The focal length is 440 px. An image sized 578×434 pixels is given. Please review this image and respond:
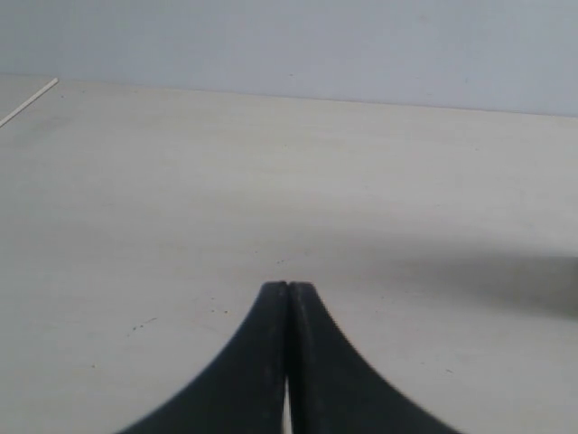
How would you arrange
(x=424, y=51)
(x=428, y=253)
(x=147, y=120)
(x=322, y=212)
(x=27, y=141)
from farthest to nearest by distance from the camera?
(x=424, y=51)
(x=147, y=120)
(x=27, y=141)
(x=322, y=212)
(x=428, y=253)

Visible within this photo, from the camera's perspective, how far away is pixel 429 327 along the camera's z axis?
0.992 feet

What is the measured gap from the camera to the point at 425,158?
49.4 cm

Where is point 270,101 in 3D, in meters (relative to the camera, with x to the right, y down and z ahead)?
(-0.022, -0.126, 0.586)

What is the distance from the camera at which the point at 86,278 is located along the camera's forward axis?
12.45 inches

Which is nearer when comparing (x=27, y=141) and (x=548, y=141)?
(x=27, y=141)

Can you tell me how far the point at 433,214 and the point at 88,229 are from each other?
29.6 cm

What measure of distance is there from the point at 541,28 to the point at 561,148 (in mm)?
146

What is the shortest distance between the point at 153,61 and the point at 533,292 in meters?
0.50

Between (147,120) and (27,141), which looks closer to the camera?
(27,141)

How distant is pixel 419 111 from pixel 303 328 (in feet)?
1.81

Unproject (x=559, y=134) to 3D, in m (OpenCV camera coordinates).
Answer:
(0.346, -0.080, 0.572)

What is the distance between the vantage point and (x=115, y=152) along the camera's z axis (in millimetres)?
456

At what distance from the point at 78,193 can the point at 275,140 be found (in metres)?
0.21

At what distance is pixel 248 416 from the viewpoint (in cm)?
6.1

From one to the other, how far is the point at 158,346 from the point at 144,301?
0.127 feet

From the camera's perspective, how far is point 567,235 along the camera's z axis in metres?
0.40

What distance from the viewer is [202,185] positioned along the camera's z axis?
41.8 centimetres

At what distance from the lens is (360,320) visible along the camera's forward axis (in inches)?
11.93

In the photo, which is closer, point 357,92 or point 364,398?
point 364,398

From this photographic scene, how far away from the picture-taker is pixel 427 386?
267mm

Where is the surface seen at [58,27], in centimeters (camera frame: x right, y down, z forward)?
(-28.3, -20.9, 55.6)

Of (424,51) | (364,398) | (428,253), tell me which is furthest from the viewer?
(424,51)
